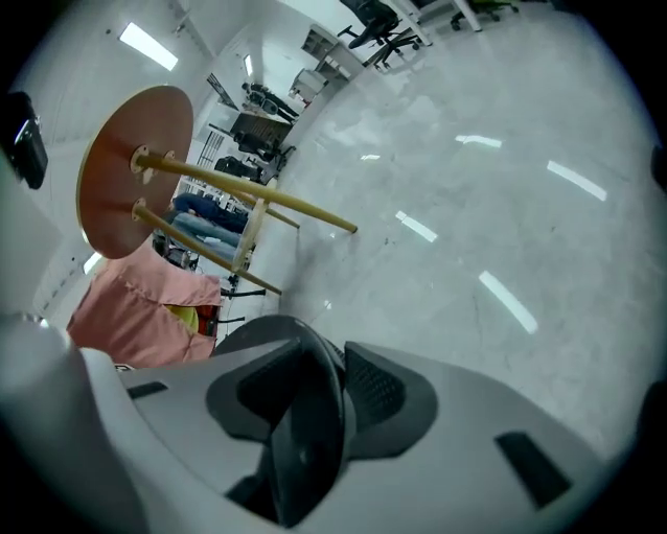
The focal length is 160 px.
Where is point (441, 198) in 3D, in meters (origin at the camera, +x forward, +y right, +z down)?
(0.292, 0.236, -0.149)

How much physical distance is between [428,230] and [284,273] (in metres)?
0.691

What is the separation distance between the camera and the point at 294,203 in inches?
15.54

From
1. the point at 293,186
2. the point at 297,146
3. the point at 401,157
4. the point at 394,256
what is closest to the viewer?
the point at 394,256

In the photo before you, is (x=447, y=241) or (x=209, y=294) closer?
(x=447, y=241)

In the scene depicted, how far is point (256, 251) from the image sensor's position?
1700 mm

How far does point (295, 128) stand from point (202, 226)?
9.111ft

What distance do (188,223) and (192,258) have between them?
0.829 m

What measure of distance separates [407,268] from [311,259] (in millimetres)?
408

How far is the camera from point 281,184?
209.8 cm

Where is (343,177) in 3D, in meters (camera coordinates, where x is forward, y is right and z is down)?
(0.669, 0.048, -0.412)

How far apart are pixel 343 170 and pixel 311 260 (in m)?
0.459

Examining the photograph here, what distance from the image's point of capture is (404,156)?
0.412 metres

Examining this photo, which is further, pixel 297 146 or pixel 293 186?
pixel 297 146

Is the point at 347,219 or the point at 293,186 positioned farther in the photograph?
the point at 293,186

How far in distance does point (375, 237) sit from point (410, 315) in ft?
0.709

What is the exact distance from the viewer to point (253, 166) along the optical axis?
2370 millimetres

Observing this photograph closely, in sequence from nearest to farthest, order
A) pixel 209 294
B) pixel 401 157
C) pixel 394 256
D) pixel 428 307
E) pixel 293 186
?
pixel 428 307, pixel 394 256, pixel 401 157, pixel 209 294, pixel 293 186

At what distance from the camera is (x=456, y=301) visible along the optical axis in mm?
224

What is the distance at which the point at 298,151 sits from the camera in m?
2.168

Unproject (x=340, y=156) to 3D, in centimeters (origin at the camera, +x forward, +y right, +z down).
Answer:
(78.7, 4.3, -62.5)

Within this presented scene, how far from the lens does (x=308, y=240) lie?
716mm

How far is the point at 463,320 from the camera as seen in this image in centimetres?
20.6
